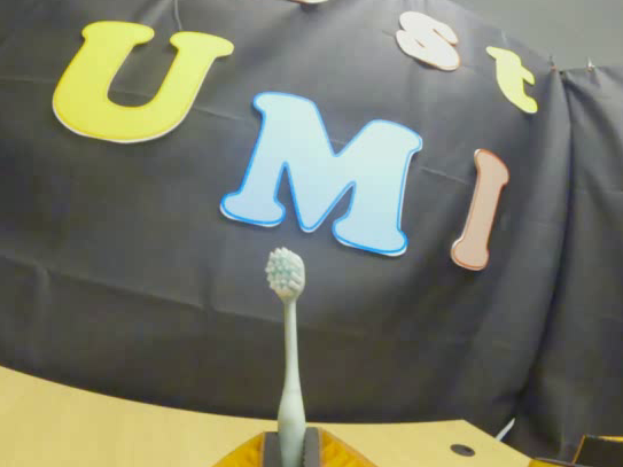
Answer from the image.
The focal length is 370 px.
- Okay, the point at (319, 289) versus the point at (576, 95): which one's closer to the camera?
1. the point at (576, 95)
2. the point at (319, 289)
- 2. the point at (319, 289)
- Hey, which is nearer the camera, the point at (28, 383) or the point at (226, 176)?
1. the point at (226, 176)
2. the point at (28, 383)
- 2. the point at (28, 383)
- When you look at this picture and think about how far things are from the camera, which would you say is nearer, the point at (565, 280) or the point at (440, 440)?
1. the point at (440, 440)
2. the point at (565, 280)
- 1. the point at (440, 440)
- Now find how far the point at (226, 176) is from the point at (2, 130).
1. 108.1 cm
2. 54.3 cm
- 2. 54.3 cm
